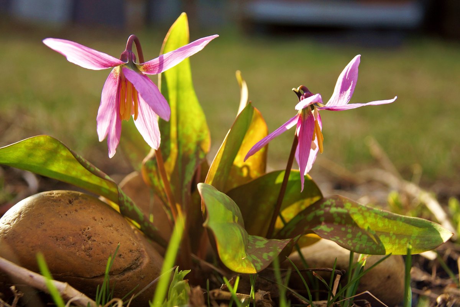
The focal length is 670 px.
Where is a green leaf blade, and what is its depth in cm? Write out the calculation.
Position in the image: (267, 198)
Edge pixels: (239, 208), (317, 187)
Apparent span = sqrt((317 - 239)**2 + (208 - 187)**2) = 81 px
Physical span ~ 4.6 cm
Distance = focal length * physical span / apparent span = 670 * 4.6 / 81 = 38.0 cm
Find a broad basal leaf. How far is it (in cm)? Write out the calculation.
Position in the image: (181, 122)
Edge pixels: (178, 202), (182, 13)
Apparent span = sqrt((182 - 178)**2 + (202 - 13)**2) = 189 px
Physical span ~ 11.1 cm
Distance = focal length * physical span / apparent span = 670 * 11.1 / 189 = 39.3 cm
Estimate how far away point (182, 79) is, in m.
0.393
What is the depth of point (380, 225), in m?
0.339
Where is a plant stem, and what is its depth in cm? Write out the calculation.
Position in the image: (282, 187)
Edge pixels: (268, 237), (296, 134)
Apparent span = sqrt((296 - 268)**2 + (237 - 134)**2) = 107 px
Physical span ~ 5.5 cm
Distance = focal length * physical span / apparent span = 670 * 5.5 / 107 = 34.4 cm
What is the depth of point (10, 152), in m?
0.324
